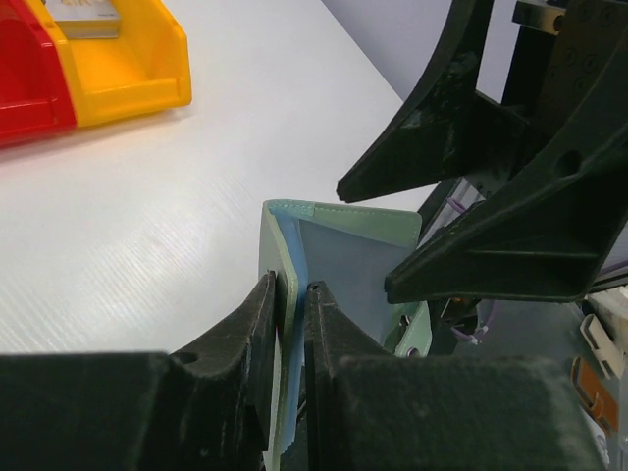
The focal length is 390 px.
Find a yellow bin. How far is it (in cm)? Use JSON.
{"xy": [133, 74], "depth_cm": 41.3}
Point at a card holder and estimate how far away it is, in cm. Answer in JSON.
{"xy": [602, 407], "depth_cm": 64.3}
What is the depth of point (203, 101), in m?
0.456
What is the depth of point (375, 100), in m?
0.668
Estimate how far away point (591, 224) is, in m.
0.143
